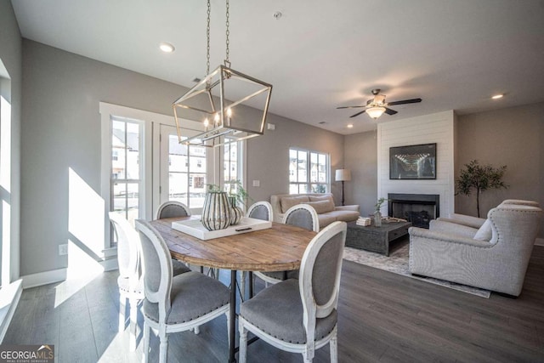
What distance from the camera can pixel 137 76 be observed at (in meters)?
3.33

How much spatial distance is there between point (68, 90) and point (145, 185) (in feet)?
4.79

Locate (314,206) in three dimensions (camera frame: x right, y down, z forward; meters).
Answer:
(0.99, 0.57, 5.27)

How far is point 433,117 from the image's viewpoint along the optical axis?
17.1ft

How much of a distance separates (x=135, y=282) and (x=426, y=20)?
11.3 ft

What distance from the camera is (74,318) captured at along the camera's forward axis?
197 cm

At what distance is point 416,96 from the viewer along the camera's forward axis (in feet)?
13.7

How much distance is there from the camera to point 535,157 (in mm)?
4508

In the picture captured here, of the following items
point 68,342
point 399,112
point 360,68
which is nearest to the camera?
point 68,342

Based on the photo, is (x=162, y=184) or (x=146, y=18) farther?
(x=162, y=184)

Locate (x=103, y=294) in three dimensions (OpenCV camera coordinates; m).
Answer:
(-1.77, 1.19, 2.40)

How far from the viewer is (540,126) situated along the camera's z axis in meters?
4.45

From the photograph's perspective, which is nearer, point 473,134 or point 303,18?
point 303,18

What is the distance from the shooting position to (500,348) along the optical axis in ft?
5.30

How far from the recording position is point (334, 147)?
7.14 metres

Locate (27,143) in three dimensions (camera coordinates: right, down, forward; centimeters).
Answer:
(-275, -43, 257)

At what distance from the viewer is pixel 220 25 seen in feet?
7.63

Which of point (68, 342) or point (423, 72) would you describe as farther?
point (423, 72)

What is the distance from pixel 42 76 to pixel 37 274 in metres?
2.28

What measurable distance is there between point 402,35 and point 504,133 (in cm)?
425

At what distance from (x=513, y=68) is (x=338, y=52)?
2.55 meters

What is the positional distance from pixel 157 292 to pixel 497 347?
2.34m

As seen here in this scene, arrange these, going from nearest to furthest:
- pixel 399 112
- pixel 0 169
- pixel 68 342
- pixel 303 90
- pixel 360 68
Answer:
pixel 68 342 < pixel 0 169 < pixel 360 68 < pixel 303 90 < pixel 399 112
